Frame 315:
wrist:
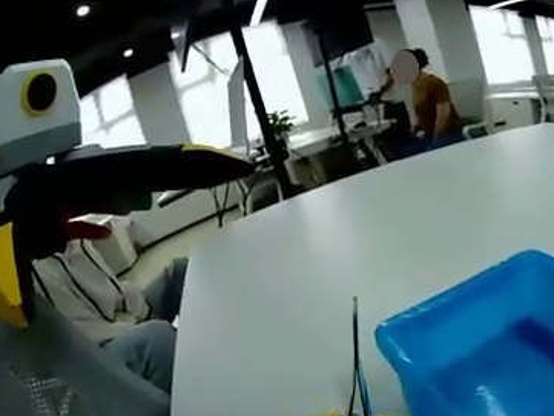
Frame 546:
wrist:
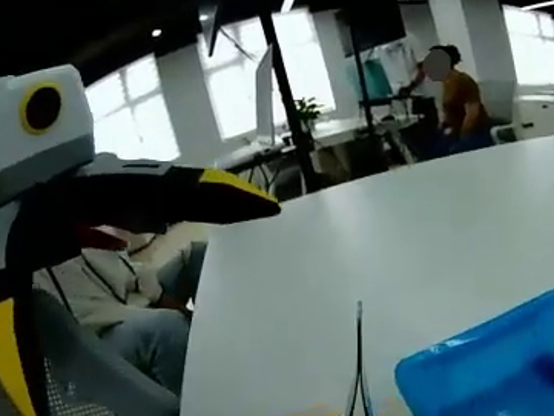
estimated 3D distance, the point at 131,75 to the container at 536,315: 472 cm.
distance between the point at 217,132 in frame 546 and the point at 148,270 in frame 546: 327 cm.
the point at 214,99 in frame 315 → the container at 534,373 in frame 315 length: 430 cm.
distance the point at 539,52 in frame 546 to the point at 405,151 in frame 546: 379 cm.
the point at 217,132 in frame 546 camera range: 411 cm.
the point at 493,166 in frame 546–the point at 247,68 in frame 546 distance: 390 cm.
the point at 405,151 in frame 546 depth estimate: 209 cm.
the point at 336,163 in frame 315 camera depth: 257 cm.
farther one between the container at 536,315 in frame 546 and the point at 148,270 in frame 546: The point at 148,270 in frame 546.
